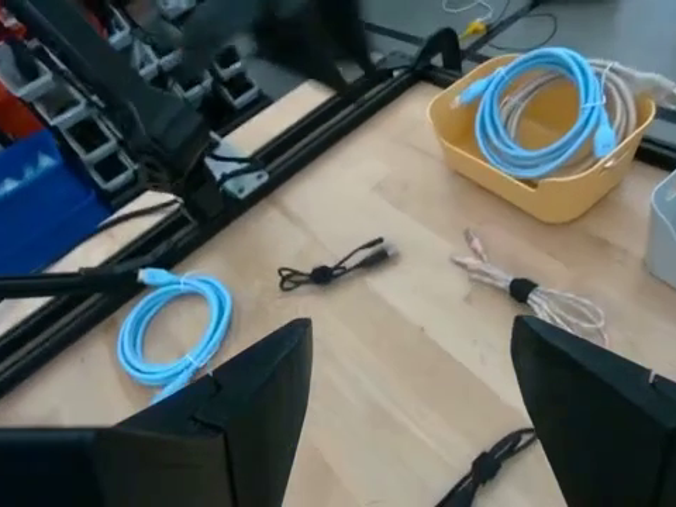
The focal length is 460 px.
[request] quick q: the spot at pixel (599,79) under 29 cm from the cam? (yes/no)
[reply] No
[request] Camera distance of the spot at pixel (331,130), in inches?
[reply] 26 in
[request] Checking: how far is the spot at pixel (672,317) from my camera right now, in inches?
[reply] 14 in
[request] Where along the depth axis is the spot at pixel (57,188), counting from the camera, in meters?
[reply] 1.94 m
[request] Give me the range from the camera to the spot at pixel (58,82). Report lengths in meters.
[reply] 1.84 m
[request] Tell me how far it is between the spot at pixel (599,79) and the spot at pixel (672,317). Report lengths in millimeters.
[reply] 231 mm
